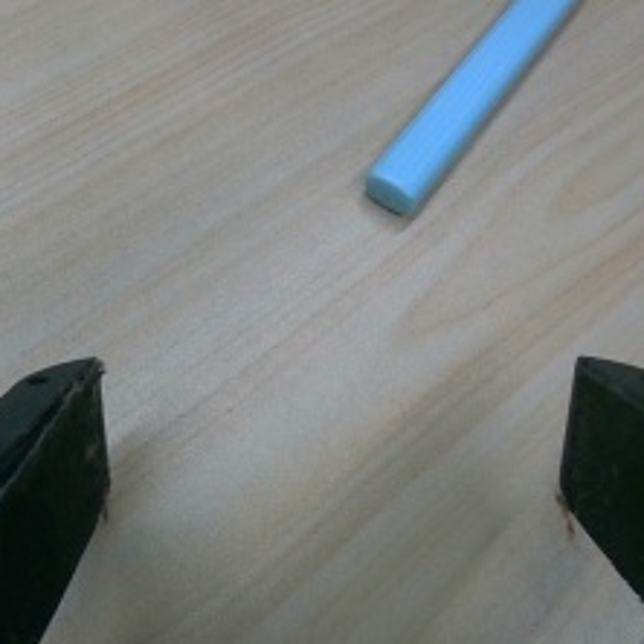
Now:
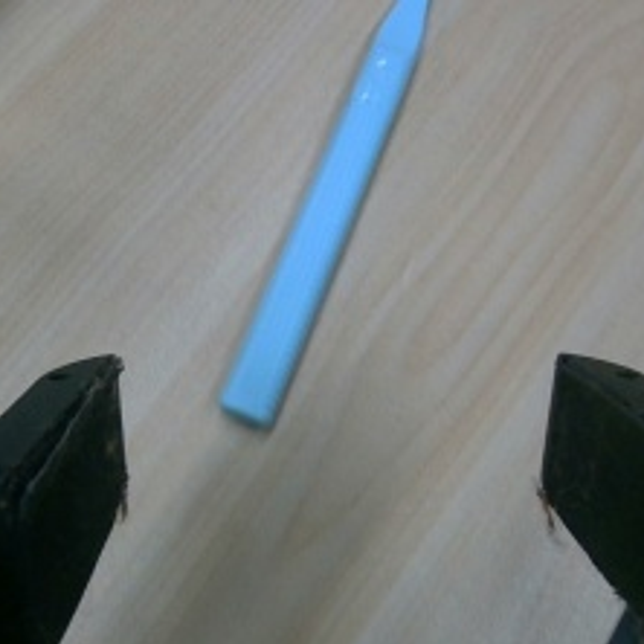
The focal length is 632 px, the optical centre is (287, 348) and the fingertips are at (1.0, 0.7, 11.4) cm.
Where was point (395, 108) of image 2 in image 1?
[575, 2]
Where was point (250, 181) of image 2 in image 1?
[427, 25]
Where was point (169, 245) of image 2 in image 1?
[340, 53]
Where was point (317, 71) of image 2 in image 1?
out of view
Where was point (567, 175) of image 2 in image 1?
out of view
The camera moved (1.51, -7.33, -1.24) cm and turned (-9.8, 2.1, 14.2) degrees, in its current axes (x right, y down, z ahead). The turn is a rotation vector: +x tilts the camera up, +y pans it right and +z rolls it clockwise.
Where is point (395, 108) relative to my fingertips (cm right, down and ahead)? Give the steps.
Same point in image 1: (575, 2)
Lens distortion: small
With the camera's turn undone = (575, 2) rotated by (9.8, -2.1, -14.2) degrees = (465, -215)
Disparity in y = -215 − 108 = -323 px
Pixels from centre = -215 − 348 = -563 px
Depth = (focal length × move down − pixels from centre × move ahead) / disparity = (632 × (-7.33) − (-563) × (-1.24)) / (-323) = (-4632.56 − 698.12) / (-323) = -5330.68 / (-323) = 16.5 cm
Right of the camera = (x − centre x) × depth / focal length = (395 − 287) × 16.5 / 632 = 2.8 cm
Down from the camera = (y − centre y) × depth / focal length = (108 − 348) × 16.5 / 632 = -6.3 cm
From the fingertips = (right, down, depth) − fingertips = (2.8, -6.3, 16.5) − (1.0, 0.7, 11.4) = (1.8, -7.0, 5.1) cm
Between the fingers? no
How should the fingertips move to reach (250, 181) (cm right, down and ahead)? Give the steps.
Same point in image 1: (427, 25)
Lens distortion: small
With the camera's turn undone = (427, 25) rotated by (9.8, -2.1, -14.2) degrees = (311, -148)
Disparity in y = -148 − 181 = -329 px
Pixels from centre = -148 − 348 = -496 px
Depth = (focal length × move down − pixels from centre × move ahead) / disparity = (632 × (-7.33) − (-496) × (-1.24)) / (-329) = (-4632.56 − 615.04) / (-329) = -5247.6 / (-329) = 16.0 cm
Right of the camera = (x − centre x) × depth / focal length = (250 − 287) × 16.0 / 632 = -0.9 cm
Down from the camera = (y − centre y) × depth / focal length = (181 − 348) × 16.0 / 632 = -4.2 cm
From the fingertips = (right, down, depth) − fingertips = (-0.9, -4.2, 16.0) − (1.0, 0.7, 11.4) = (-1.9, -4.9, 4.6) cm
Between the fingers? no
